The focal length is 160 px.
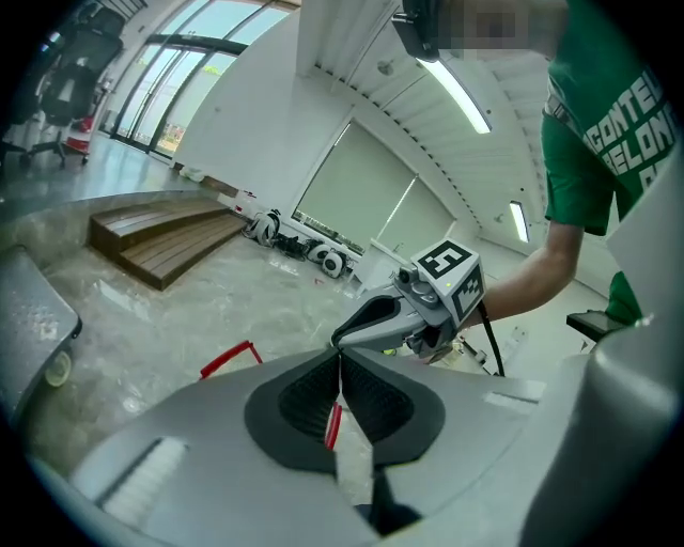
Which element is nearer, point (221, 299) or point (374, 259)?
point (221, 299)

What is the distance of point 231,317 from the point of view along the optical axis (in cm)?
80.3

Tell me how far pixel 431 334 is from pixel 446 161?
12.278ft

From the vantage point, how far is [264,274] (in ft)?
4.700

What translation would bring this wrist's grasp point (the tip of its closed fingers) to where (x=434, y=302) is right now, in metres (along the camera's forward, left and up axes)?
(0.063, -0.103, 0.015)

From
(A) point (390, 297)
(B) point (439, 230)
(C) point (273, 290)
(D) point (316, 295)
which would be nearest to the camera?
(A) point (390, 297)

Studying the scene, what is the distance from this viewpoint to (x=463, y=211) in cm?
349.3

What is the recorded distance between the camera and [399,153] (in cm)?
262.3

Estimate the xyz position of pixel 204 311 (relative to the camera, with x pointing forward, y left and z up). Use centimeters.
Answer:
(71.7, 73.5, -22.4)

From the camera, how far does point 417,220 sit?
3.487 m

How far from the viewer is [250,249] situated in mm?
1697

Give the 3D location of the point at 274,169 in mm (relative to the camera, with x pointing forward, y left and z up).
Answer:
(2255, 1055, 1629)

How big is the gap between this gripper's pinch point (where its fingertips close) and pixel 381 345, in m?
0.091

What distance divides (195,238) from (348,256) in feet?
8.181

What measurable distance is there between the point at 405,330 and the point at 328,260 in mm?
2164

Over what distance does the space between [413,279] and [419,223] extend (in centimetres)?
394.7

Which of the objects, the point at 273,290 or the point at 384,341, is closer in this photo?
the point at 384,341

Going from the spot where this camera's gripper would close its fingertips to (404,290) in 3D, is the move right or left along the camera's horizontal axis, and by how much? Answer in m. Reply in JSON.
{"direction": "right", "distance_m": 0.082}

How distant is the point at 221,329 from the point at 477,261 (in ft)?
3.261

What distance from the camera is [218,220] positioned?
1.620 meters

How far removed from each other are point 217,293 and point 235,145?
98.31 inches

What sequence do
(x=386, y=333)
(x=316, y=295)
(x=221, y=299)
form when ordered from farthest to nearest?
(x=316, y=295) > (x=221, y=299) > (x=386, y=333)

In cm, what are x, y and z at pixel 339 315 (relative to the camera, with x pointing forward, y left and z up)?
(154.2, 0.5, -44.3)

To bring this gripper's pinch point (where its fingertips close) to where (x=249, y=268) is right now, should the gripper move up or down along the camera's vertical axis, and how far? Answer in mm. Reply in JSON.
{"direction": "up", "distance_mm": 68}

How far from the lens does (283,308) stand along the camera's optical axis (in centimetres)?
116.5

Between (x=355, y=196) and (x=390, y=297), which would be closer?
(x=390, y=297)

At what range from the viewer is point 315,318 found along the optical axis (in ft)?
4.210
